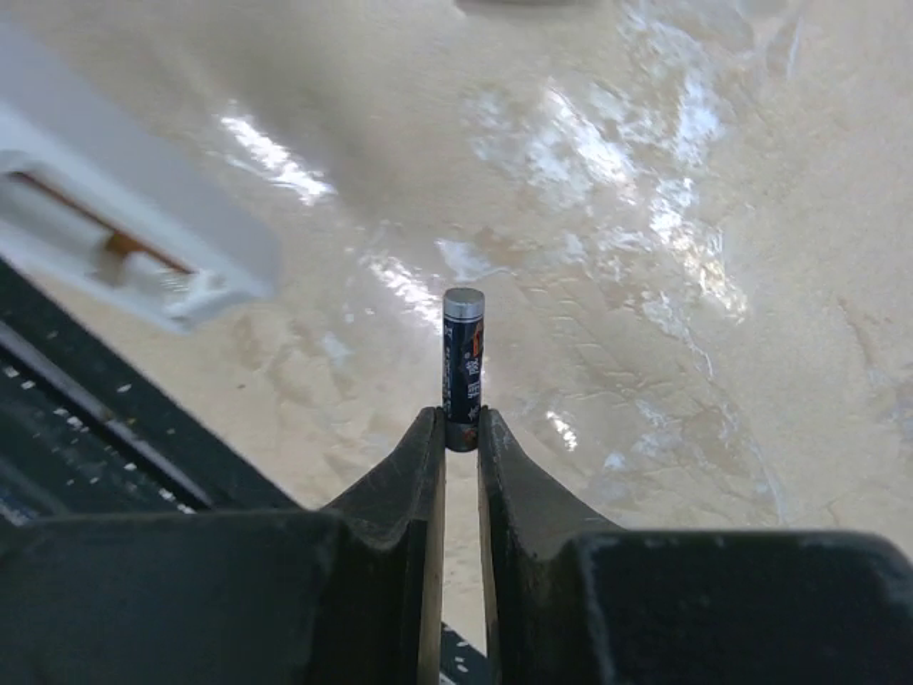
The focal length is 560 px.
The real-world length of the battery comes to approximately 4.0 cm.
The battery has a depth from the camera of 12.6 cm.
